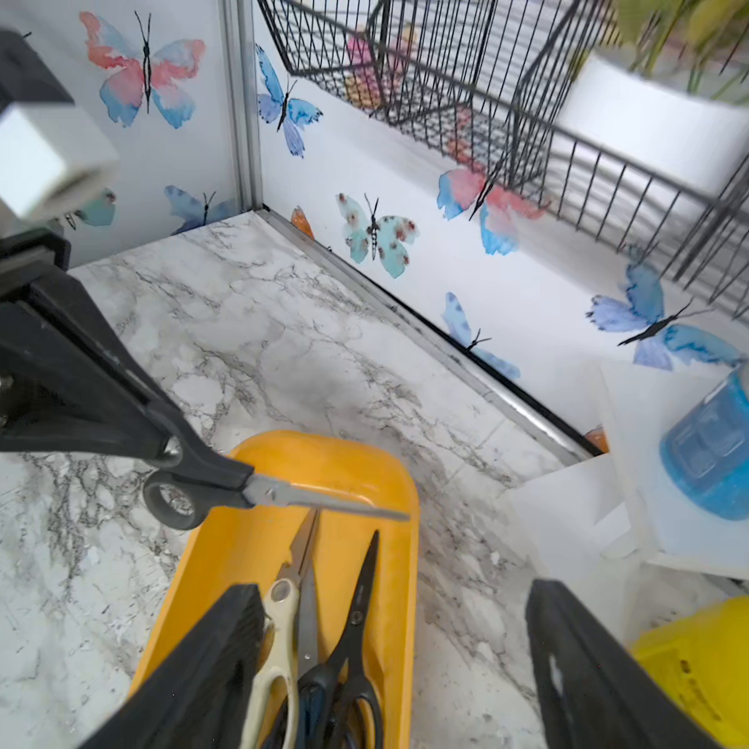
<question>Scanning the image left to right, which of the scissors @ (327, 703) or the yellow canister @ (739, 661) would the arm reach last?</question>
<answer>The yellow canister.</answer>
<question>If the robot exchanged the positions of the yellow canister @ (739, 661) and the scissors @ (327, 703), would the scissors @ (327, 703) appear on the right or left of the yellow canister @ (739, 661)?</question>
<answer>Right.</answer>
